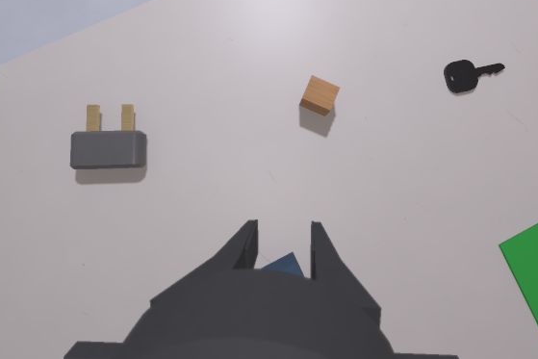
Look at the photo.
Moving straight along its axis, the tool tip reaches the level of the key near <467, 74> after 12.7 cm.
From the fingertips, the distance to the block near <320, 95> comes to 10.6 cm.
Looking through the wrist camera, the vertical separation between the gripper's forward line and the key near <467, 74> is 7.1 cm up.
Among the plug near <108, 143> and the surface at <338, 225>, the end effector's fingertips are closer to the surface at <338, 225>.
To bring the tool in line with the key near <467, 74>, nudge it right.
